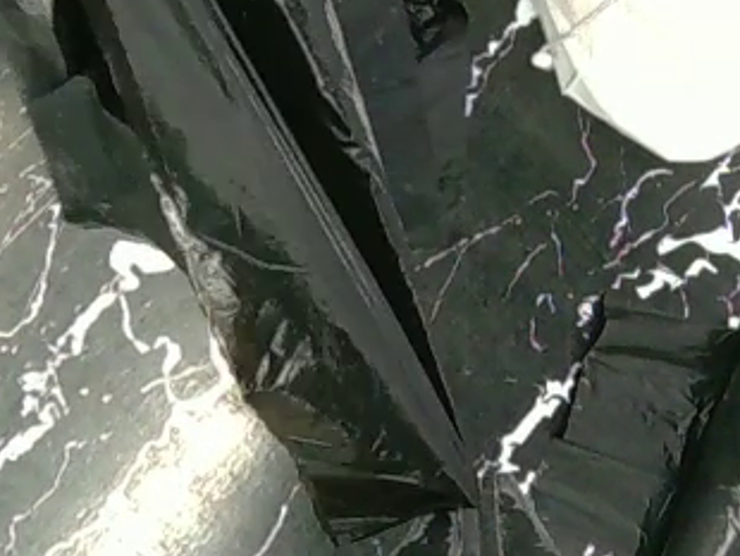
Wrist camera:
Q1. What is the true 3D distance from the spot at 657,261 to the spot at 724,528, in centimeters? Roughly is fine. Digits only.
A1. 11

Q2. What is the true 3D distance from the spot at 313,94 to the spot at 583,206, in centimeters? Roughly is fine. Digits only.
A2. 27

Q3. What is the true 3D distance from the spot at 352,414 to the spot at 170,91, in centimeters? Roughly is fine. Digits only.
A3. 5

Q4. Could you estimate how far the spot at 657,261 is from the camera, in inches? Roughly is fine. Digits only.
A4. 15

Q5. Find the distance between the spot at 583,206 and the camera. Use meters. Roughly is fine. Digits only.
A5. 0.38

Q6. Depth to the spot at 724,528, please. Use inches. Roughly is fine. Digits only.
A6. 14

